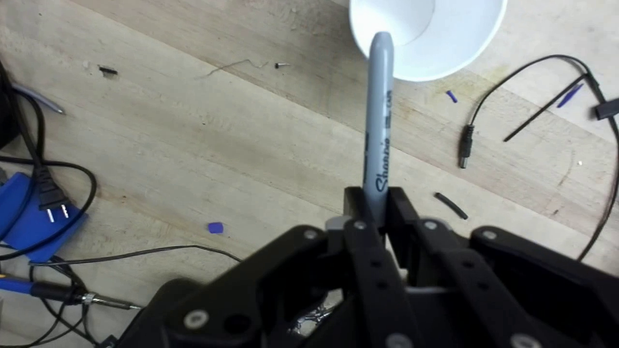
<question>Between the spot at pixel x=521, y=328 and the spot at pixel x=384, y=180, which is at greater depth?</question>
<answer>the spot at pixel x=384, y=180</answer>
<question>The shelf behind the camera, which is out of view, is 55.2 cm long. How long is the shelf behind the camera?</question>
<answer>The shelf is 55.2 cm long.</answer>
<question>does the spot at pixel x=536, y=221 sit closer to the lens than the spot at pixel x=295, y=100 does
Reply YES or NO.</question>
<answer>NO</answer>
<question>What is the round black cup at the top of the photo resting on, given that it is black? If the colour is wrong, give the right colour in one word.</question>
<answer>White</answer>
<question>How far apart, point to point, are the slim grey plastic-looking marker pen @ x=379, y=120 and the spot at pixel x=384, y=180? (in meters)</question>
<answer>around 0.027 meters</answer>
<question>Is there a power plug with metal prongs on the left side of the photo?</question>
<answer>Yes, there is.</answer>
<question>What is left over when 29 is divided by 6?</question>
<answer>A remainder of 5</answer>
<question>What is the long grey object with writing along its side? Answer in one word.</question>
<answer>Marker</answer>
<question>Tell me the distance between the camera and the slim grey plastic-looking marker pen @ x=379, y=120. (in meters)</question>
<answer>around 0.158 meters</answer>
